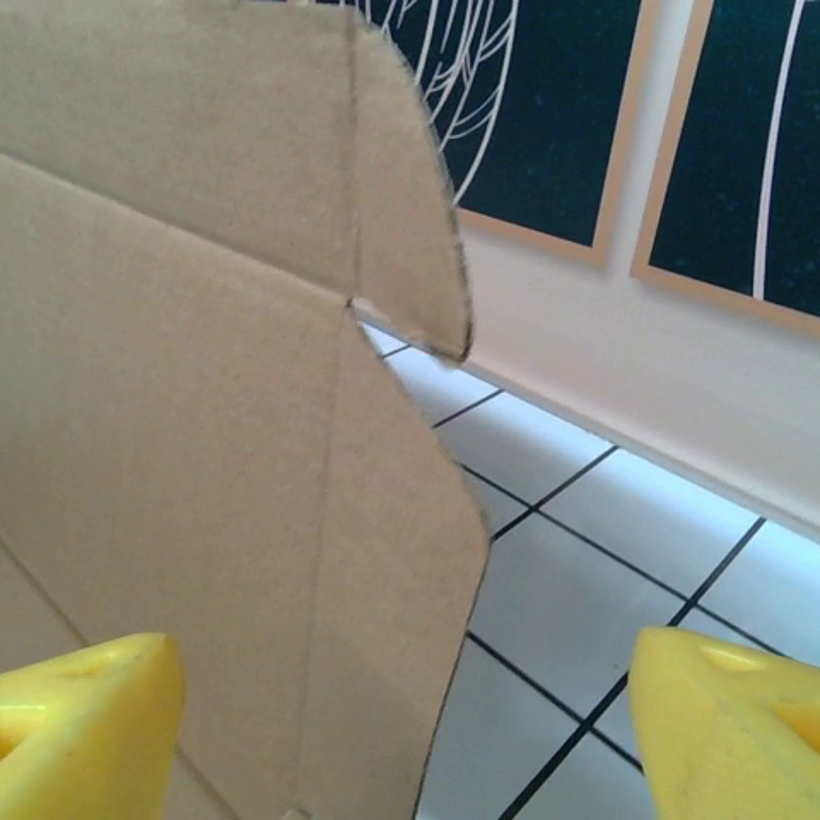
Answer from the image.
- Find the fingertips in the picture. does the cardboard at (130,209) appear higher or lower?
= higher
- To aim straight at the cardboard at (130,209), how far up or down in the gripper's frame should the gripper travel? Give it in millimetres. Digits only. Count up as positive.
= 43
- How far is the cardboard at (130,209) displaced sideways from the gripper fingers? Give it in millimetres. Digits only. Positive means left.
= 69
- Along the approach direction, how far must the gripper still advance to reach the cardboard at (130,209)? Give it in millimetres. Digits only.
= 109
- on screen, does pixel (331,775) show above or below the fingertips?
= below
